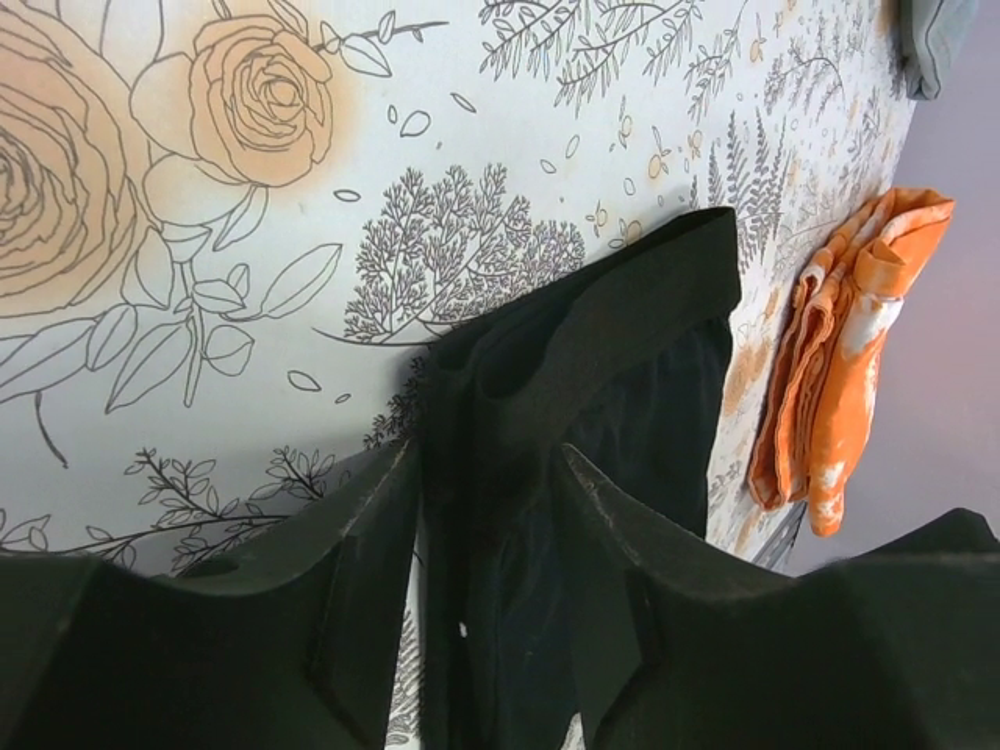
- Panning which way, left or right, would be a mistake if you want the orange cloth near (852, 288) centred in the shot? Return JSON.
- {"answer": "left"}
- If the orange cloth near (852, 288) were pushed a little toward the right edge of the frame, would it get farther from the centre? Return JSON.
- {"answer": "yes"}
